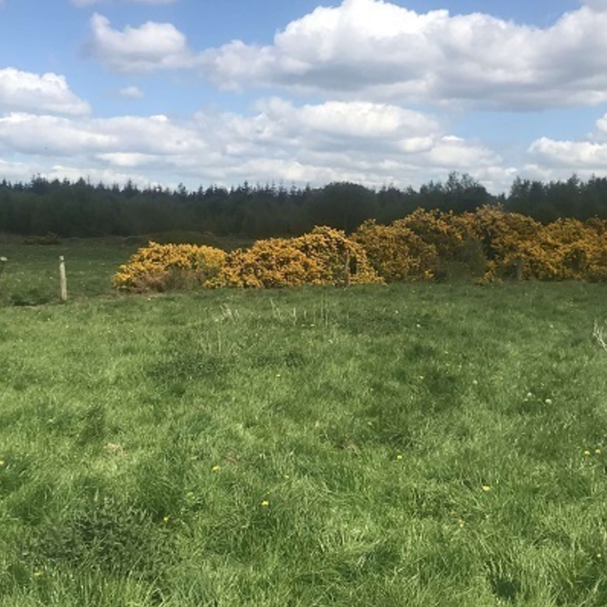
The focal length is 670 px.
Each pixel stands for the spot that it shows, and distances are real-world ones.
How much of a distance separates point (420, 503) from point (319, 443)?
158 centimetres

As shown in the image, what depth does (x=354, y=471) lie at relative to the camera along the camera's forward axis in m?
5.84

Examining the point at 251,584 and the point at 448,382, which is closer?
the point at 251,584

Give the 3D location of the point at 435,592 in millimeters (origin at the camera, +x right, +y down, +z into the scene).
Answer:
(760, 1670, 3861)

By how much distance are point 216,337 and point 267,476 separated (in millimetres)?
6632

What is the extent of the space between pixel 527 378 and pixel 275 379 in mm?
3556

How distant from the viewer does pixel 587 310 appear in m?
17.2

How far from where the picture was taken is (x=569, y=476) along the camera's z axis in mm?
5769

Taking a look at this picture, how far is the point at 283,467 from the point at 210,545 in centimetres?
137

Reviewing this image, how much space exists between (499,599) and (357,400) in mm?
4403

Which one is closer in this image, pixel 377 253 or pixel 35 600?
pixel 35 600

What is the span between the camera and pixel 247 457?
617cm

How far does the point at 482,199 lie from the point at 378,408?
65.2 meters

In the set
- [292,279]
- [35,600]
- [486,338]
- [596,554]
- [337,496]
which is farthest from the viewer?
[292,279]

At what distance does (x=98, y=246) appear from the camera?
64.8 m

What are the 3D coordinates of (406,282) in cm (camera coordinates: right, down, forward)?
(433, -89, 2813)

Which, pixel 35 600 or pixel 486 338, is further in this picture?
pixel 486 338

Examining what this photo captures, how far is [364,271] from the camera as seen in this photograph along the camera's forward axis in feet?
92.0

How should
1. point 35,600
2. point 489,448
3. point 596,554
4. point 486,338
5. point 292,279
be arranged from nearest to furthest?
point 35,600 → point 596,554 → point 489,448 → point 486,338 → point 292,279

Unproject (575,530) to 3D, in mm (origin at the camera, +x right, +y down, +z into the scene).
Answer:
(1927, 1605, 4741)

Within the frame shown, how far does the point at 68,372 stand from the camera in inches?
377

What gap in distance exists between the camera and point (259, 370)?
31.7ft

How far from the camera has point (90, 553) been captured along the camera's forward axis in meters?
4.05
